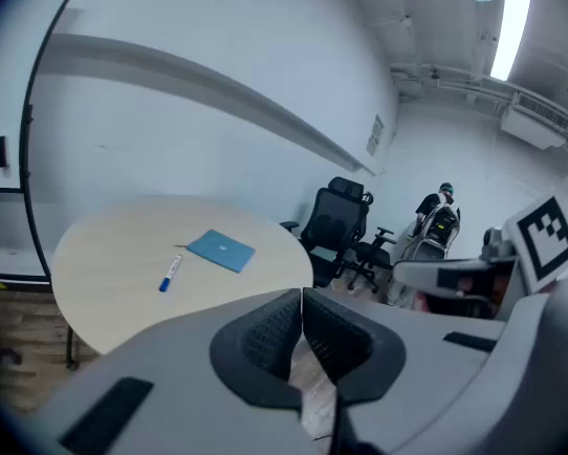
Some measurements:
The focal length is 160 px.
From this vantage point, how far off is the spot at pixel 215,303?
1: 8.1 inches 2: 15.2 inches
2
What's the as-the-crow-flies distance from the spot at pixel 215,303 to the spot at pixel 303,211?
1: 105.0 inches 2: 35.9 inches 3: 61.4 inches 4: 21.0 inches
3
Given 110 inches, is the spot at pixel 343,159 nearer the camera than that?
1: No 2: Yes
2
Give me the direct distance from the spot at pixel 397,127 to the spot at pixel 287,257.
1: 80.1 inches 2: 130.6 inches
2
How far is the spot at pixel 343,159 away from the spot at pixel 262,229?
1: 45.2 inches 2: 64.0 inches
2
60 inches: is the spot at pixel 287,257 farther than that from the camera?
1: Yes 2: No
2
